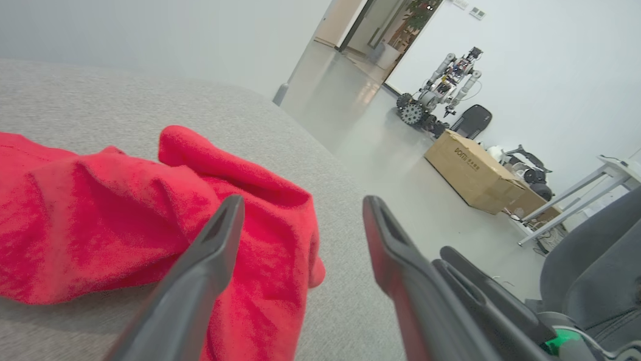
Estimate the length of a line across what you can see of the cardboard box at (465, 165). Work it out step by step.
True size: about 67.1 cm
Edge pixels: (437, 139), (508, 205)
Size in the image = sqrt((508 - 437)^2 + (205 - 139)^2) = 97 px
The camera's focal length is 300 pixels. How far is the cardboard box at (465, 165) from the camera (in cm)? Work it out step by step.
Distance = focal length * true size / size in the image = 300 * 67.1 / 97 = 207.5 cm
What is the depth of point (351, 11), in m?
3.839
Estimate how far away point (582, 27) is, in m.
2.680
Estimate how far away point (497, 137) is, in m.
3.246
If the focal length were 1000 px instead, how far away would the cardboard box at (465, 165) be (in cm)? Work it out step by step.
Distance = focal length * true size / size in the image = 1000 * 67.1 / 97 = 691.8 cm
